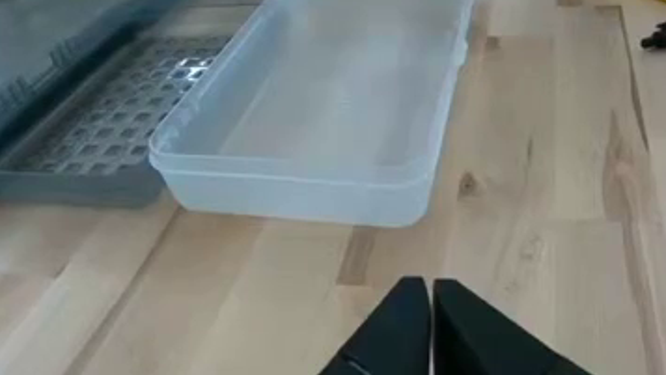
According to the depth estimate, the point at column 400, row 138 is 265 millimeters from the camera.
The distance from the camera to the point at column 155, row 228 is 249 millimeters.
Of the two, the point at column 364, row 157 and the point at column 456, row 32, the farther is the point at column 456, row 32.
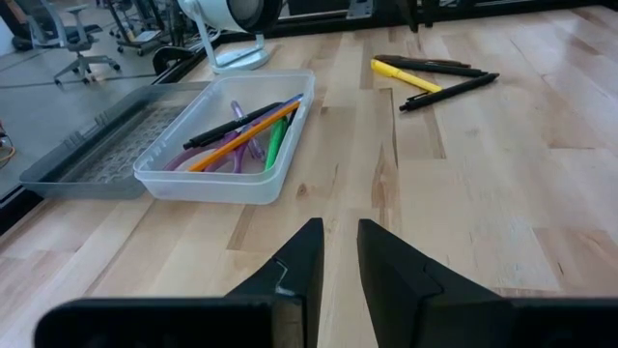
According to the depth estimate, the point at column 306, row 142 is 338 millimeters from the camera.
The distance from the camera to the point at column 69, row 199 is 318 millimeters.
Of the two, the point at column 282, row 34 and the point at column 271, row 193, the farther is the point at column 282, row 34.
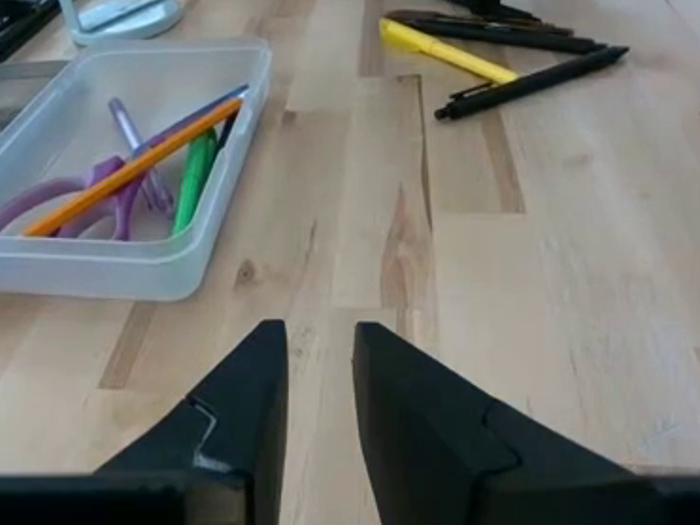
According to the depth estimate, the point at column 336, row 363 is 238 millimeters from the camera.
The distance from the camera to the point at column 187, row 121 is 341 millimeters.
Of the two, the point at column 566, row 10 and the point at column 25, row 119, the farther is the point at column 566, row 10.
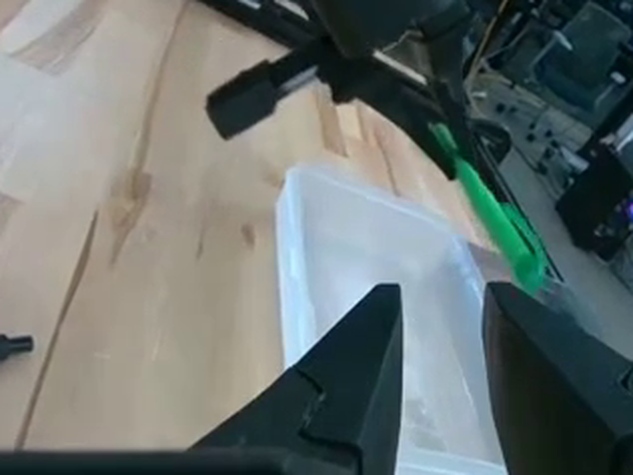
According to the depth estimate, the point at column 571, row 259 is 3095 millimeters from the camera.
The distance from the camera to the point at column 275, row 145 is 507 millimeters.
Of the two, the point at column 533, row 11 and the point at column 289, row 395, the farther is the point at column 533, row 11.
